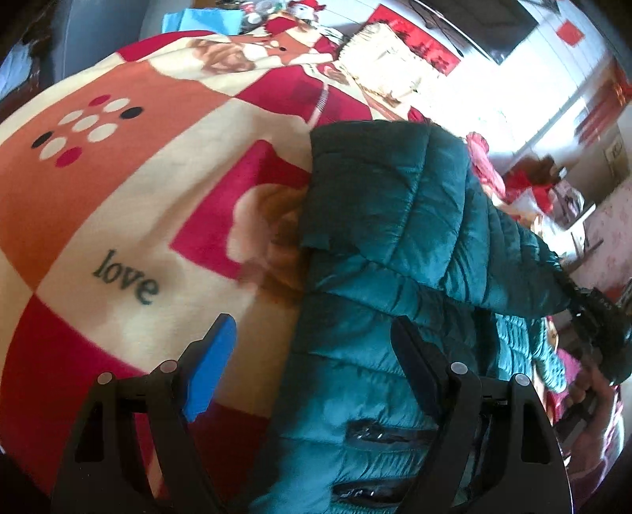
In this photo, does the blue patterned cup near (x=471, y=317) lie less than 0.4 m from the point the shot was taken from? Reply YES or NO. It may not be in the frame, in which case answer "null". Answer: null
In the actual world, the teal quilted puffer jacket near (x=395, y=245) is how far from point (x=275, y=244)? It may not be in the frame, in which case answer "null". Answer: 0.094 m
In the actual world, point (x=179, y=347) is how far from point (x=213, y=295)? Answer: 0.042 m
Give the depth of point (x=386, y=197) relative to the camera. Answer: 0.183 m
